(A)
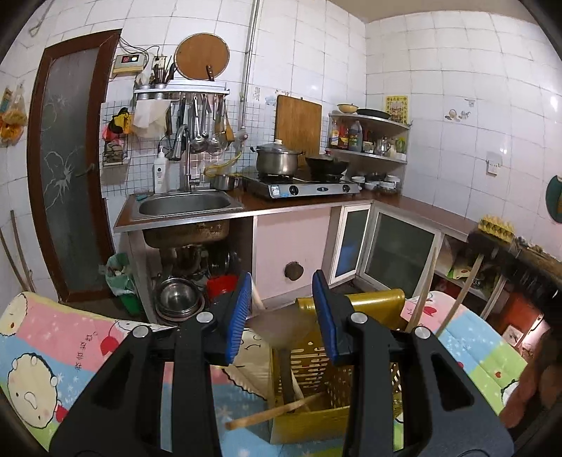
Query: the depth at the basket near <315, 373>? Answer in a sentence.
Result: The z-distance from the camera to the basket near <315, 373> is 0.19 metres.
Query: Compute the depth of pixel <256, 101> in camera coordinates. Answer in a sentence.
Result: Pixel <256, 101> appears at a camera distance of 1.36 metres.
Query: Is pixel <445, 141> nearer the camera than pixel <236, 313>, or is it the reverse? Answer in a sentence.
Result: In the comparison between pixel <445, 141> and pixel <236, 313>, the closer to the camera is pixel <236, 313>.
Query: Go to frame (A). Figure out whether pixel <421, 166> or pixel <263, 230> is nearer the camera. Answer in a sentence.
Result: Checking pixel <263, 230> against pixel <421, 166>, the one with less depth is pixel <263, 230>.
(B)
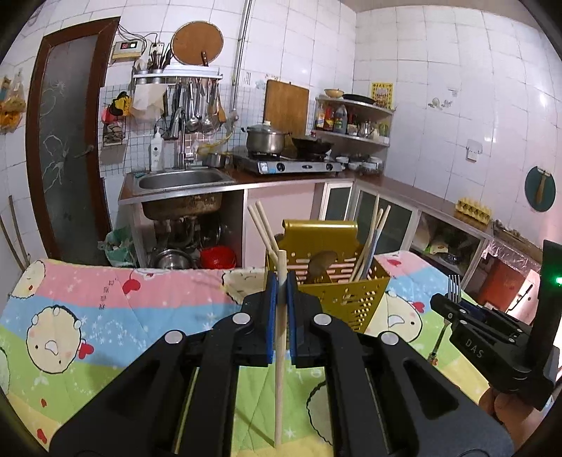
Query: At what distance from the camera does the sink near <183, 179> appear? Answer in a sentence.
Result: The distance between the camera and the sink near <183, 179> comes out to 1.07 metres.
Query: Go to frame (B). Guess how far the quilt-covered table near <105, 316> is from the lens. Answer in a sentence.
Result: The quilt-covered table near <105, 316> lies at roughly 0.25 metres from the camera.
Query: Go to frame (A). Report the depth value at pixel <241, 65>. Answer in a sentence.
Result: The depth of pixel <241, 65> is 1.20 metres.
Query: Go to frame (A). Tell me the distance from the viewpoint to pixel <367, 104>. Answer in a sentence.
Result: Pixel <367, 104> has a depth from the camera of 1.91 metres.
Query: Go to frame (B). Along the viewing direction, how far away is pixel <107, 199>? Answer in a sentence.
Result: Pixel <107, 199> sits 1.11 metres from the camera.
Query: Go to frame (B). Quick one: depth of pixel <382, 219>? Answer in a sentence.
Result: In camera coordinates, pixel <382, 219> has a depth of 0.29 metres.
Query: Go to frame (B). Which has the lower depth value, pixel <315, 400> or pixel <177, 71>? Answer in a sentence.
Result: Of the two, pixel <315, 400> and pixel <177, 71>, the one nearest the camera is pixel <315, 400>.
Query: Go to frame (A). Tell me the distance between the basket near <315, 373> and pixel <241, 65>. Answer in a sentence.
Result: The direct distance between the basket near <315, 373> and pixel <241, 65> works out to 1.64 metres.
